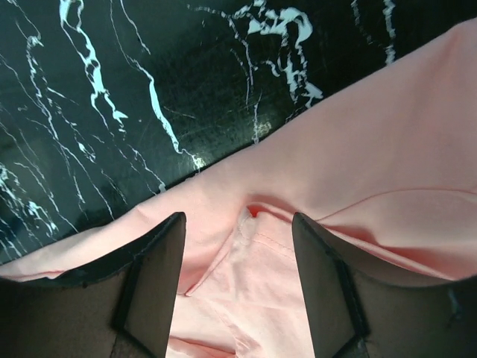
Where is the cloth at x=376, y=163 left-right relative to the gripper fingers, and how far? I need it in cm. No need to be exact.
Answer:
7 right
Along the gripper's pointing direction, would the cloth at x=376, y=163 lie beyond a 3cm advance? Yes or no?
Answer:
no
